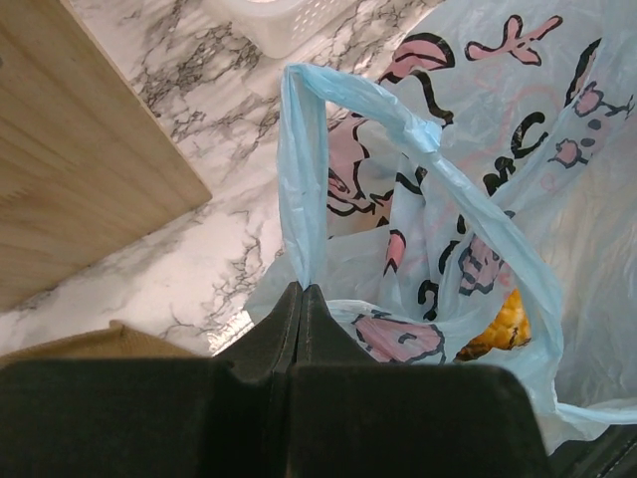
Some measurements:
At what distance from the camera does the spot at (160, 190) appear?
0.286 metres
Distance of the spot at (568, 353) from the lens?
0.259 metres
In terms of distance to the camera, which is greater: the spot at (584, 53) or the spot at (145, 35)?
the spot at (145, 35)
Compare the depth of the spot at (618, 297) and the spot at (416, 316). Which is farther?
the spot at (618, 297)
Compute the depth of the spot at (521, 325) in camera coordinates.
0.254 metres
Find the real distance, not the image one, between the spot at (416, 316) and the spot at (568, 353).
0.146 metres
